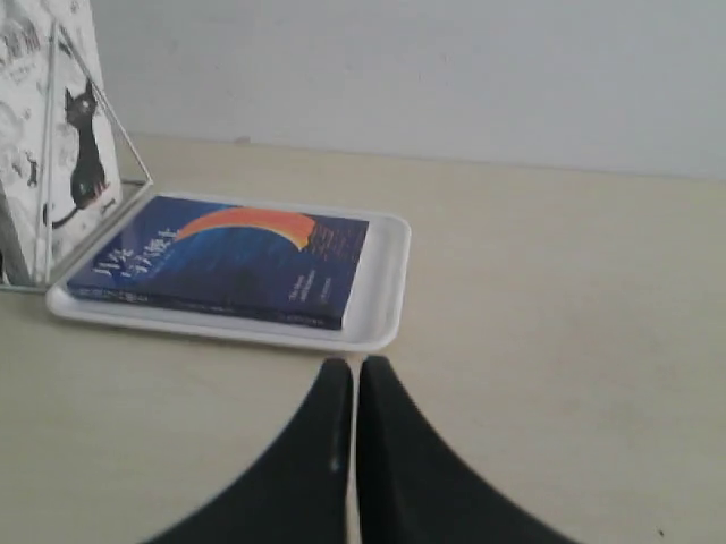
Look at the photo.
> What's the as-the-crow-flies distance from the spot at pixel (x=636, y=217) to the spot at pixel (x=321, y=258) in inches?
approx. 13.0 in
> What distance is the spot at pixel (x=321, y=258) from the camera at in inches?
approx. 18.4 in
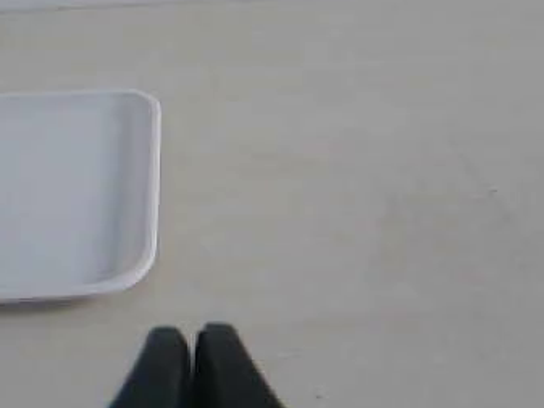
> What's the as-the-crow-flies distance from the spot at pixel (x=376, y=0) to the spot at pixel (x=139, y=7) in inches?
approx. 7.7 in
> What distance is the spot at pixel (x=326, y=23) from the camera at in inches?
approx. 24.6 in
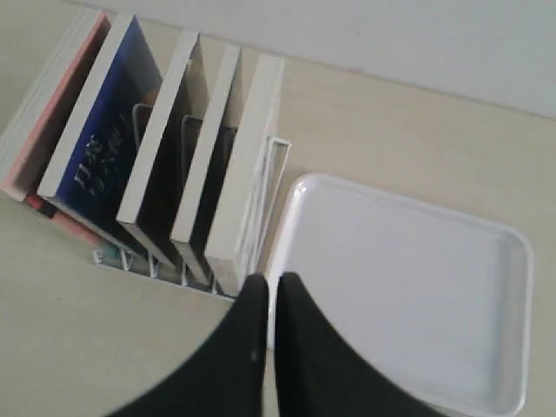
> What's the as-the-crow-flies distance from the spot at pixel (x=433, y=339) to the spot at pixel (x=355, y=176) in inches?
approx. 7.3 in
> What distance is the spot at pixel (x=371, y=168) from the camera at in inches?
approx. 19.5 in
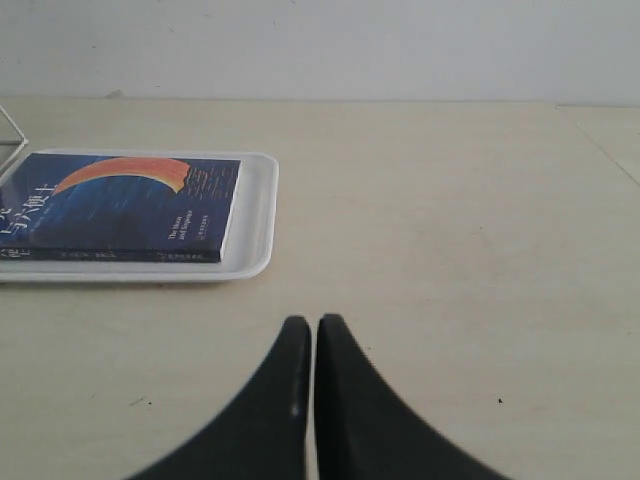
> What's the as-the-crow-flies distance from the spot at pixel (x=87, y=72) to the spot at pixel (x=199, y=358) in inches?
approx. 18.6 in
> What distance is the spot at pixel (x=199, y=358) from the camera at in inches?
approx. 12.5 in
